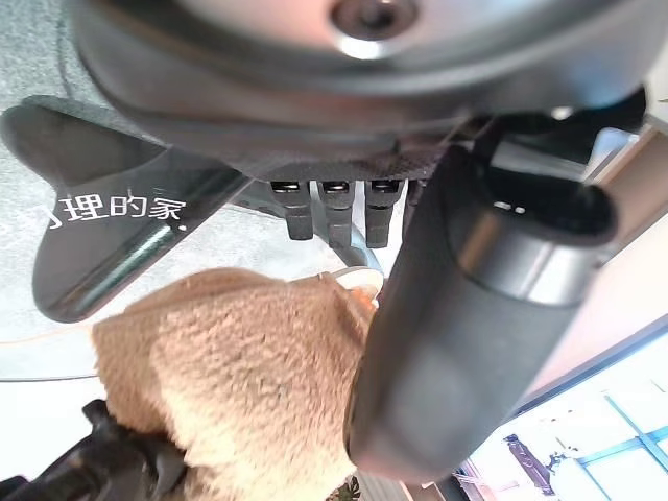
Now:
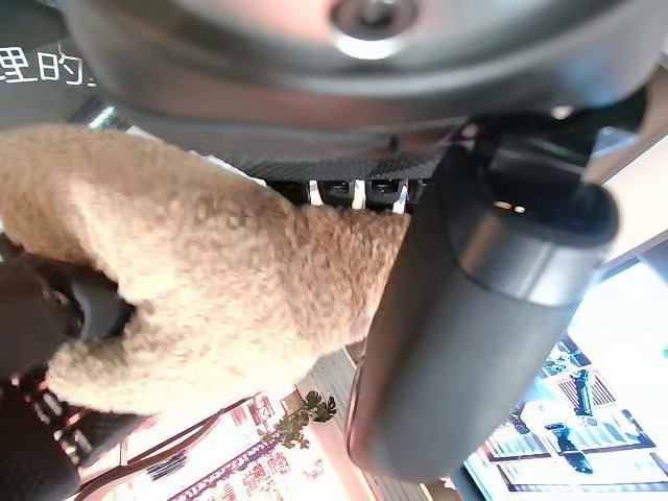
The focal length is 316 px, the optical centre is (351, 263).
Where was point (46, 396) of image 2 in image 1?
out of view
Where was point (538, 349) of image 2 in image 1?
on the gripper
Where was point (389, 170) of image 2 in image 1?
on the gripper
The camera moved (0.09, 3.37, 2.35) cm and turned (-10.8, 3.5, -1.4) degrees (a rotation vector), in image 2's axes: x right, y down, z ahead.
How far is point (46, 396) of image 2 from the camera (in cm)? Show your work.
Match in image 1: out of view, so can't triangulate
Depth by eye ≈ 12.0 cm
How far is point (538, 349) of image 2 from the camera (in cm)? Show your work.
Match in image 1: it moves with the camera, so can't triangulate
Depth by eye ≈ 6.0 cm
